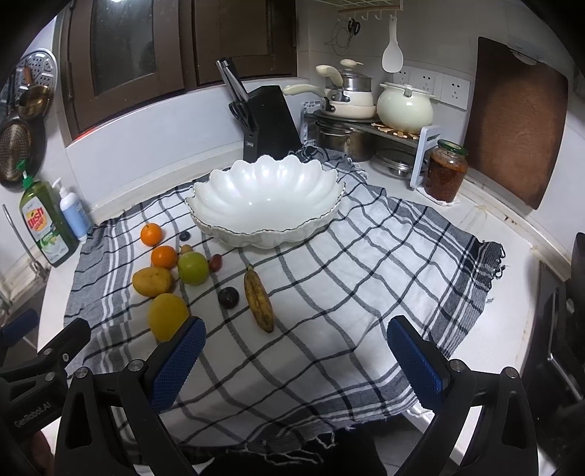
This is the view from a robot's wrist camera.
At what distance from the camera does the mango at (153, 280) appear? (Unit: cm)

Roughly 27.9 centimeters from the viewpoint.

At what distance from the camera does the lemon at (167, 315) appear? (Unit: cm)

Roughly 22.5 centimeters from the viewpoint.

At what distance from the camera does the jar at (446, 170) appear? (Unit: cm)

Roughly 41.9 centimeters from the viewpoint.

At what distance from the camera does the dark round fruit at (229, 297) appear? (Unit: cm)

Roughly 27.7 centimeters from the viewpoint.

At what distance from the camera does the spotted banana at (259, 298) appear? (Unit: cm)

Roughly 26.3 centimeters from the viewpoint.

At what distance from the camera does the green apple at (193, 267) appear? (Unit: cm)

Roughly 29.0 centimeters from the viewpoint.

